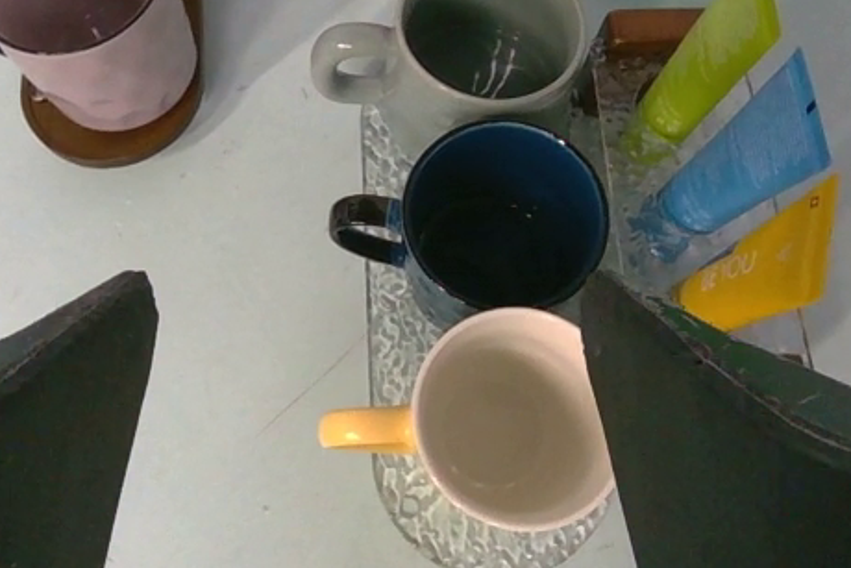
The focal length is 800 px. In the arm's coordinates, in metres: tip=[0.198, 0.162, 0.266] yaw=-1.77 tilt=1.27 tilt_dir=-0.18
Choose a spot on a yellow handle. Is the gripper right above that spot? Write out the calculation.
Yellow handle: at (369, 430)
Where the gripper would land: (390, 400)
Offset right in the picture ~ -0.008 m
Offset up in the picture ~ -0.011 m
Picture right, in the arm's axes = (cos(yaw), sin(yaw)) = (cos(-1.77), sin(-1.77)) = (-0.198, -0.980)
Picture up, in the arm's axes = (-sin(yaw), cos(yaw)) = (0.980, -0.198)
Move = offset right * picture right + offset up * picture up = -0.008 * (-0.198, -0.980) + (-0.011) * (0.980, -0.198) = (-0.009, 0.010) m
New position = tip + move = (0.198, 0.162) + (-0.009, 0.010) = (0.189, 0.172) m
Length of the move = sqrt((-0.009)**2 + 0.010**2) = 0.013 m
Lined up (within 0.02 m)? 0.013 < 0.02, so yes
